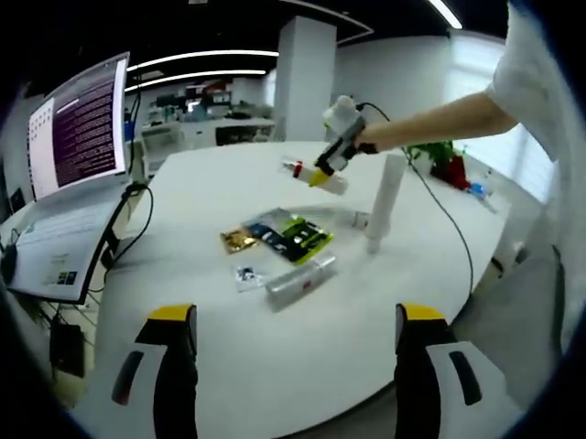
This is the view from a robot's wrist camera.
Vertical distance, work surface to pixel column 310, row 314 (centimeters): 0.0
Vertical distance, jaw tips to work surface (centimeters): 12.9
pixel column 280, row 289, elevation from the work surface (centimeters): 2.7
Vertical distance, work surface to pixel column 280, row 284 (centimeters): 2.9
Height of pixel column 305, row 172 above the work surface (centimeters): 9.6
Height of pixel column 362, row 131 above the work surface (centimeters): 20.5
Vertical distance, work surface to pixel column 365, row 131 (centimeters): 20.6
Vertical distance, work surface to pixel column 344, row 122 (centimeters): 21.8
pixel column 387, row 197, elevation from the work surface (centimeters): 11.8
